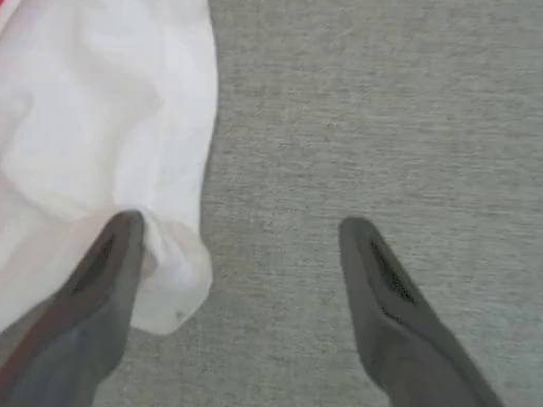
Input: From the viewpoint of this shot, is point (269, 257) under 10 inches away? Answer yes or no.
Output: Yes.
Input: What's the z-distance of point (395, 330) from the camera?
Output: 3.2 inches.
Input: Where along the depth axis is point (112, 111), counting from the camera?
Output: 5.8 inches.
